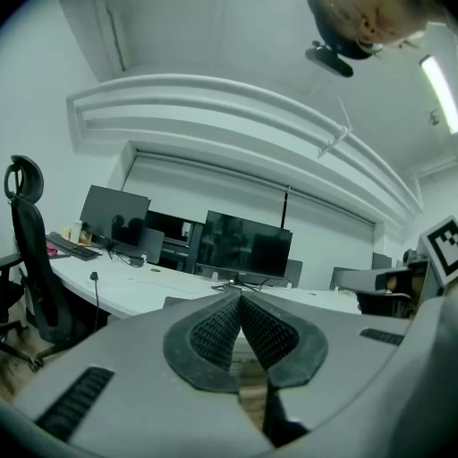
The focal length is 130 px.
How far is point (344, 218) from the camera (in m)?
1.53
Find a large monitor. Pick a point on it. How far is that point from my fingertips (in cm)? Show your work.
Where the fingertips would meet: pixel (245, 289), depth ≈ 11.0 cm
Large monitor: pixel (241, 245), depth ≈ 85.4 cm
Forward = object depth − fingertip depth = 85.4 − 11.0 = 74.4 cm
Right of the fingertips ≈ 2.6 cm
Down from the fingertips ≈ 6.1 cm
Straight-line distance = √(forward² + right² + down²) = √(74.4² + 2.6² + 6.1²) = 74.7 cm
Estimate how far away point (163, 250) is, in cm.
120.3
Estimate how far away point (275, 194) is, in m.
1.38
